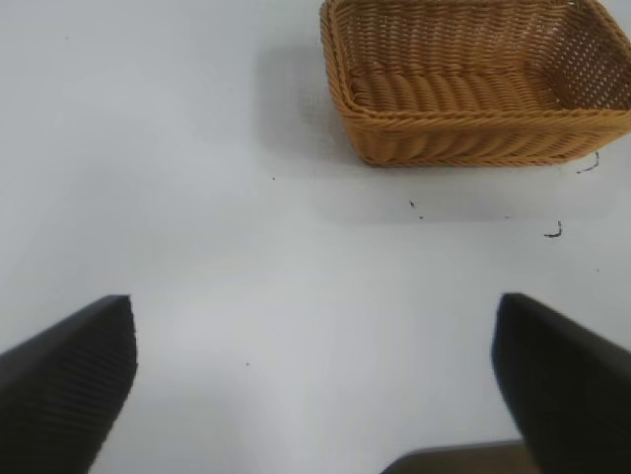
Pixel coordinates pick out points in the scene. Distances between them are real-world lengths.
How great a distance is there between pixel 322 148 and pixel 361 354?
0.170 m

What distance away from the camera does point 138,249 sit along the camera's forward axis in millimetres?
341

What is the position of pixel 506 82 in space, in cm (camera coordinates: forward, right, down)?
(45.4, 16.4, -12.5)

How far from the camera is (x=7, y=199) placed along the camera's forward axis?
0.358m

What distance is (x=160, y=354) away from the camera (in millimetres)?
301

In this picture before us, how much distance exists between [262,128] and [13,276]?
205 millimetres

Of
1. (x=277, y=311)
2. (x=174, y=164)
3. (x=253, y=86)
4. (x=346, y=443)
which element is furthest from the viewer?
(x=253, y=86)

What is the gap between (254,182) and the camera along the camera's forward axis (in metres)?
0.381

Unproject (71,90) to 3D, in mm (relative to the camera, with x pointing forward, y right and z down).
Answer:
(426, -208, -111)

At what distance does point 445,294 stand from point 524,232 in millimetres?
84

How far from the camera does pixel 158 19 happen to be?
48.6 cm

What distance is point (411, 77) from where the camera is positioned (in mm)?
450

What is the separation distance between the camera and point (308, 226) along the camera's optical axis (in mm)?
361

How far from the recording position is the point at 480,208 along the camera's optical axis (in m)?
0.379

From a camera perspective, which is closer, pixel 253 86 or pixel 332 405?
pixel 332 405

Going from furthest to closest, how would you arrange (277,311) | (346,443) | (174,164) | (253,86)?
(253,86), (174,164), (277,311), (346,443)

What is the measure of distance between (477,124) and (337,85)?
9.5 centimetres

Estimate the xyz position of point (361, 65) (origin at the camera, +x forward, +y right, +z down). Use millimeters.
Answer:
(449, 35, -139)

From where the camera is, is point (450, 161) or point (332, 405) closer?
point (332, 405)

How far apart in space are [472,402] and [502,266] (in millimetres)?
99

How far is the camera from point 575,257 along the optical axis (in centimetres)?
36.0

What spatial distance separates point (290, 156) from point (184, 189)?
8.4 cm

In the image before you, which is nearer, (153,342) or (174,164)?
(153,342)
